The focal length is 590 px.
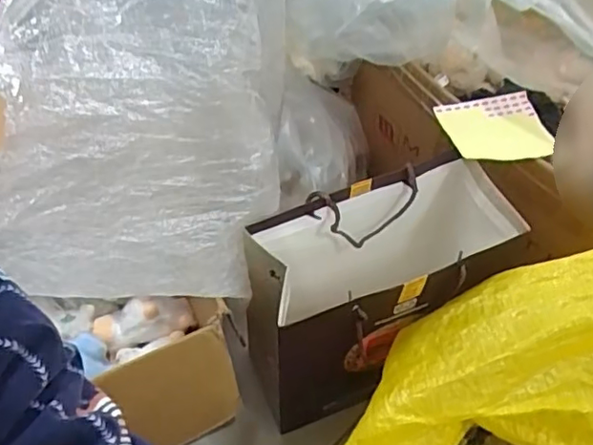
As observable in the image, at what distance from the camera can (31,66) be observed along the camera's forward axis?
1.177 feet

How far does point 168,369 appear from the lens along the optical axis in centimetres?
53.5

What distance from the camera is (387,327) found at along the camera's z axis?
62.6 cm

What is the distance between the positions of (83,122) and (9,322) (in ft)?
0.45

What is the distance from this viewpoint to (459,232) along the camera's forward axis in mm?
739

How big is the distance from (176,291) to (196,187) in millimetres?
92

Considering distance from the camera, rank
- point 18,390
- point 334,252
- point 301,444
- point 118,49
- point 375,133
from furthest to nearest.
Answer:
1. point 375,133
2. point 301,444
3. point 334,252
4. point 118,49
5. point 18,390

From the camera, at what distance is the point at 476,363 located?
0.52 m

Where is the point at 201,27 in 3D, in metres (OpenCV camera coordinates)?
(-0.071, -0.146, 0.439)

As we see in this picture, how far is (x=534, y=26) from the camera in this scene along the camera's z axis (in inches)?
30.62

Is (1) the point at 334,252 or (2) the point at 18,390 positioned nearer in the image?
(2) the point at 18,390

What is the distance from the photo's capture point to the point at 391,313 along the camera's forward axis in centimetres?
60.0

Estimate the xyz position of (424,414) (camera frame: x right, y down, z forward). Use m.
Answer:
(0.114, 0.171, 0.521)

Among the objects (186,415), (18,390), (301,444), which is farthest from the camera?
(301,444)

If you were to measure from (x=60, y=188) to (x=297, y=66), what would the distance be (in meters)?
0.48

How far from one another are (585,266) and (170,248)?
0.38 metres

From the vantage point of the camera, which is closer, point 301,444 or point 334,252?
point 334,252

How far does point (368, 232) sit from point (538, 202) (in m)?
0.20

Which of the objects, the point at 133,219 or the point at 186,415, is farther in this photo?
the point at 186,415

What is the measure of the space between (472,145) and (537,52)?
0.730ft

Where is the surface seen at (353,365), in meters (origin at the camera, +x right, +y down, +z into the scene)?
(0.066, 0.164, 0.677)

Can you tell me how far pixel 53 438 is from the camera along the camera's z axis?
10.50 inches

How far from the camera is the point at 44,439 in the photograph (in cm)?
26.5
